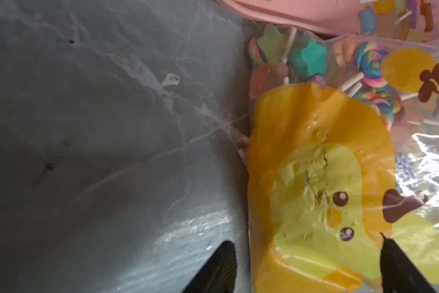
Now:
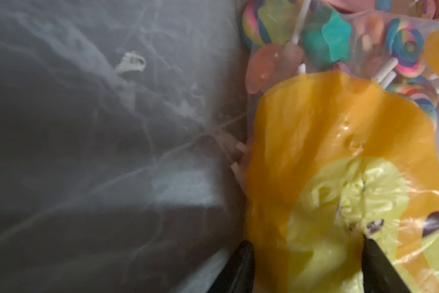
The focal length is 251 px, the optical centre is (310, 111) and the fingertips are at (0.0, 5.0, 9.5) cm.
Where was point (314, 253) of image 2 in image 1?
[290, 210]
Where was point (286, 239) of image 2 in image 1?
[270, 199]
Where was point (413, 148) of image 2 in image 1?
[365, 137]
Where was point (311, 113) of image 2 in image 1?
[290, 111]
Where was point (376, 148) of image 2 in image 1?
[336, 137]
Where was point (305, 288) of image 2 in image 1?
[284, 237]
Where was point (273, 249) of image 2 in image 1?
[263, 207]
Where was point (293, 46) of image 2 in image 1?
[282, 64]
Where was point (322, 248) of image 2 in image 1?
[296, 208]
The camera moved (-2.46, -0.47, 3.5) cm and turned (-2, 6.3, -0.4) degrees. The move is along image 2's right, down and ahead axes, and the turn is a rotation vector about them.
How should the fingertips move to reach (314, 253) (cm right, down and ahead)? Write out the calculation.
In image 1: (290, 210)
Lens distortion: small
Without the rotation = (290, 210) rotated by (2, -6.3, 0.4) degrees = (262, 201)
Disparity in x = 262 − 314 = -52 px
Pixels from centre = 262 − 310 = -48 px
Depth = (focal length × move right − pixels from centre × move ahead) ÷ disparity = (251 × (-2.46) − (-48) × 3.5) ÷ (-52) = (-617.46 − (-168)) ÷ (-52) = -449.46 ÷ (-52) = 8.6 cm
Right of the camera ≈ 0.2 cm
Down from the camera ≈ 4.6 cm
Offset = (right, down, depth) − fingertips = (0.2, 4.6, 8.6) − (0.0, 5.0, 9.5) = (0.2, -0.4, -0.9) cm
Between the fingers? yes
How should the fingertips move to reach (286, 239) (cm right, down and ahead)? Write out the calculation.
In image 1: (270, 199)
Lens distortion: small
Without the rotation = (270, 199) rotated by (2, -6.3, 0.4) degrees = (241, 191)
Disparity in y = 191 − 239 = -48 px
Pixels from centre = 191 − 111 = 80 px
Depth = (focal length × move down − pixels from centre × move ahead) ÷ disparity = (251 × (-0.47) − 80 × 3.5) ÷ (-48) = (-117.97 − 280) ÷ (-48) = -397.97 ÷ (-48) = 8.3 cm
Right of the camera ≈ -0.8 cm
Down from the camera ≈ 4.0 cm
Offset = (right, down, depth) − fingertips = (-0.8, 4.0, 8.3) − (0.0, 5.0, 9.5) = (-0.8, -1.0, -1.2) cm
Between the fingers? maybe
